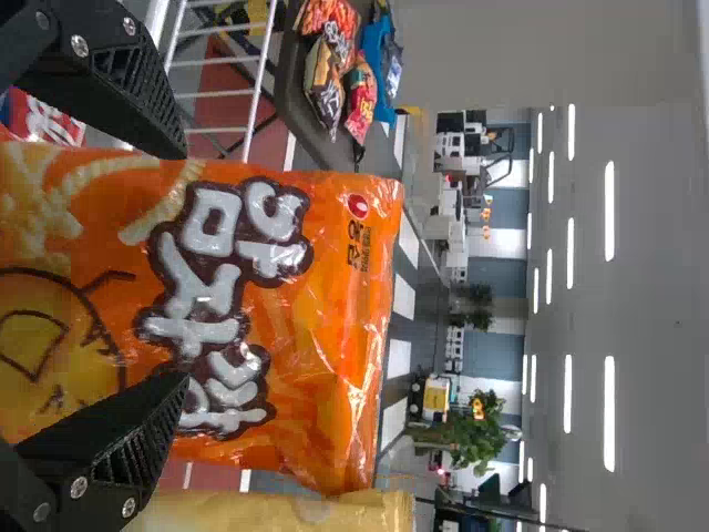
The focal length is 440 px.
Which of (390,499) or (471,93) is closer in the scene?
(390,499)

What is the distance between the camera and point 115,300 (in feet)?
0.59

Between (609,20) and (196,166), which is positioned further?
(609,20)

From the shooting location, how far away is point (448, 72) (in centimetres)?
202.6

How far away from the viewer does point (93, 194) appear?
0.18 meters

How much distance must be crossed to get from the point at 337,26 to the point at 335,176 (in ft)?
3.13

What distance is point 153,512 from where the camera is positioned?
6.81 inches

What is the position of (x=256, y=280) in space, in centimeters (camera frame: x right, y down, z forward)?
(-4.6, 0.8, 19.3)

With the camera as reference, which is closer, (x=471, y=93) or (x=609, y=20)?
(x=609, y=20)

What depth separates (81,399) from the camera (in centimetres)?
17.7

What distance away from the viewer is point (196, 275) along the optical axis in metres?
0.19

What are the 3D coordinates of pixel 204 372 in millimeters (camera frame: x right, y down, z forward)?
(-67, 48, 189)

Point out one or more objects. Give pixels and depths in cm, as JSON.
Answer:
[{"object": "orange snack bag", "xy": [322, 333], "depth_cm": 19.7}]

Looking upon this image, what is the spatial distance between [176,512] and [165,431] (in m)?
0.07

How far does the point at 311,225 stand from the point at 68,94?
0.369 ft

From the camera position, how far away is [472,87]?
2.09 meters

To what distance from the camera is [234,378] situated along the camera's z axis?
19.2cm

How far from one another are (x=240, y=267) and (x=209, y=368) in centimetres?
4.6
